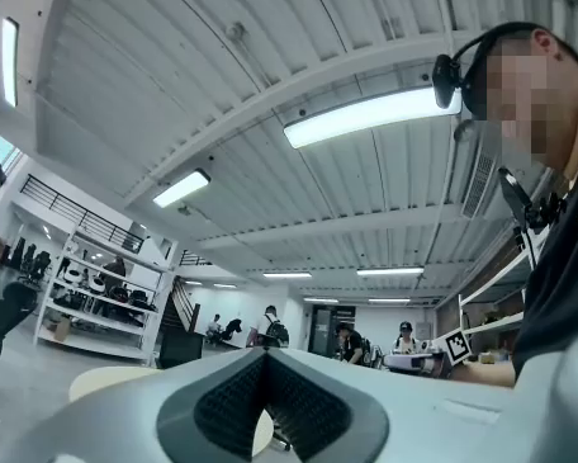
(1) Tell me the distance from the camera to the surface at (109, 178). Measure in cm.
Solution: 243
(2) What's the z-distance of the surface at (321, 249) from the camera? Measure in cm.
Solution: 386
(3) which one closer to camera, the surface at (137, 341) or the surface at (221, 264)?
Solution: surface at (137, 341)
(4) Any idea how far the surface at (109, 178) is from the surface at (221, 264)? Measure in cm.
Solution: 328
(5) Estimate the real-world distance between the surface at (321, 249) and the surface at (131, 166). Measure in cm.
Solution: 362
(6) I want to know how far the surface at (131, 166) is from the camera. Measure in cm.
Solution: 222
